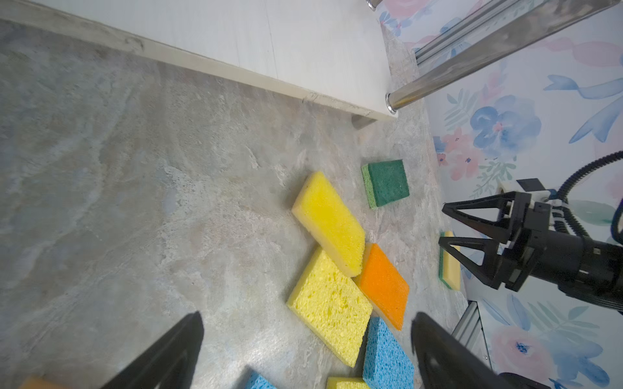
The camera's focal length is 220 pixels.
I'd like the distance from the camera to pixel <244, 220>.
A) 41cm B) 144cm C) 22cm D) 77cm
C
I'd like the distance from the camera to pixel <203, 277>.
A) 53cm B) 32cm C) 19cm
C
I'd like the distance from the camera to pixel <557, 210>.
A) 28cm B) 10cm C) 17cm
A
